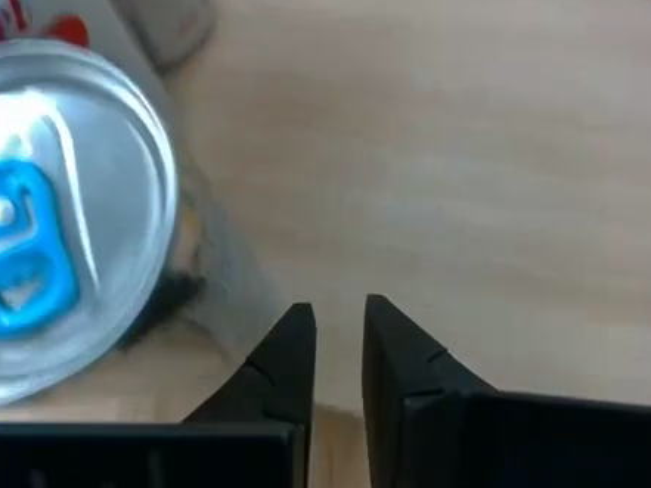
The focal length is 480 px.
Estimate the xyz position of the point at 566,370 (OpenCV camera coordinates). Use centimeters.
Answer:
(8.7, 4.6, 18.5)

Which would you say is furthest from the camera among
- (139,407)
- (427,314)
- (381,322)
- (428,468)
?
(139,407)

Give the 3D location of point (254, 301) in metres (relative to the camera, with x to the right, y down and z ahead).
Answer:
(-0.029, 0.023, 0.193)

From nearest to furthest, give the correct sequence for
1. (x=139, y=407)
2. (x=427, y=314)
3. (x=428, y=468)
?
1. (x=428, y=468)
2. (x=427, y=314)
3. (x=139, y=407)

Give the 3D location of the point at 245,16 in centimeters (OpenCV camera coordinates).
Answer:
(-3.9, -11.2, 23.0)

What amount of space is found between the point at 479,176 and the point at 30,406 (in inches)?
9.31

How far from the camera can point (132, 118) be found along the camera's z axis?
8.2 cm

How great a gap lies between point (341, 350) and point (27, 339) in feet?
0.417

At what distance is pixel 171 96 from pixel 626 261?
0.204m

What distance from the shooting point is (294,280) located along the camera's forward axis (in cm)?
19.5

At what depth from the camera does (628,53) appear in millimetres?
221

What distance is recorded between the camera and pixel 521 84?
21.8cm

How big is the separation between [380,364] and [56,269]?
0.188 ft

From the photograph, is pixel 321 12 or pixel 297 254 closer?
pixel 297 254

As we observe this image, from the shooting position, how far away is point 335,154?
8.26 inches

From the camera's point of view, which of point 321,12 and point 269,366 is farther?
point 321,12

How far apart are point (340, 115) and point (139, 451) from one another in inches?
7.73

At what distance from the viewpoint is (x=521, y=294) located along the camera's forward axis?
192 millimetres

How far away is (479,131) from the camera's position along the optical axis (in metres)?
0.212

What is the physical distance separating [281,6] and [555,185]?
0.150 m

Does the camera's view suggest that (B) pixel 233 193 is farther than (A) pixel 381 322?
Yes

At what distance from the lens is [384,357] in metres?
0.079

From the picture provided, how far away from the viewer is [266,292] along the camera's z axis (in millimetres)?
194
